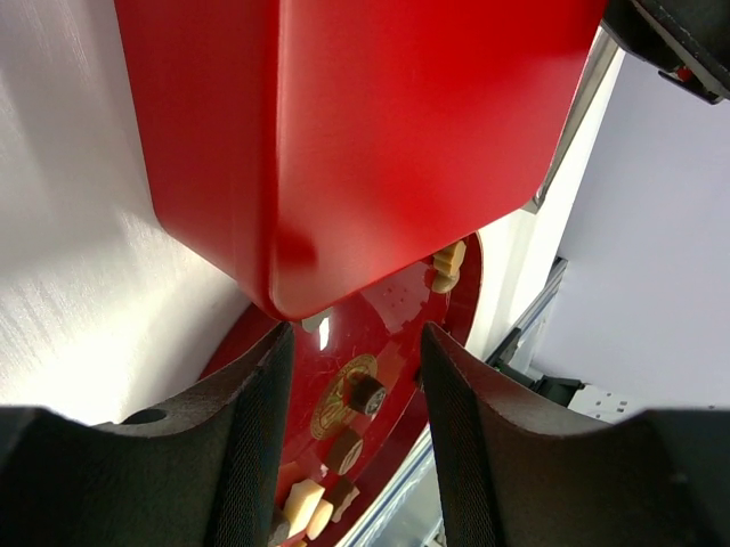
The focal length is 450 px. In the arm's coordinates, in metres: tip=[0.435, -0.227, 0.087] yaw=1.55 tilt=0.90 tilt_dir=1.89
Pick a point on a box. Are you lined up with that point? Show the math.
Box: pixel (376, 114)
Going straight down, the gripper lands at: (228, 258)
Error right in the picture ~ 0.005 m
Error up in the picture ~ 0.070 m
Picture right, in the arm's axes = (cos(yaw), sin(yaw)) = (cos(1.55), sin(1.55)) = (0.021, 1.000)
Picture up, in the arm's axes = (-sin(yaw), cos(yaw)) = (-1.000, 0.021)
Move = error right * picture right + error up * picture up = 0.005 * (0.021, 1.000) + 0.070 * (-1.000, 0.021) = (-0.070, 0.006) m
Goal = tip + move = (0.435, -0.227) + (-0.070, 0.006) = (0.365, -0.221) m
Length of the move = sqrt((-0.070)**2 + 0.006**2) = 0.070 m
Lined up (within 0.02 m)? 0.070 >= 0.02, so no
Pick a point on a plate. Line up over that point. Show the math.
Plate: pixel (394, 305)
Going straight down, the gripper lands at: (228, 258)
Error right in the picture ~ 0.125 m
Error up in the picture ~ -0.102 m
Picture right, in the arm's axes = (cos(yaw), sin(yaw)) = (cos(1.55), sin(1.55)) = (0.021, 1.000)
Picture up, in the arm's axes = (-sin(yaw), cos(yaw)) = (-1.000, 0.021)
Move = error right * picture right + error up * picture up = 0.125 * (0.021, 1.000) + (-0.102) * (-1.000, 0.021) = (0.105, 0.123) m
Goal = tip + move = (0.435, -0.227) + (0.105, 0.123) = (0.540, -0.104) m
Length of the move = sqrt(0.105**2 + 0.123**2) = 0.162 m
Already lined up (within 0.02 m)? 0.162 >= 0.02, so no
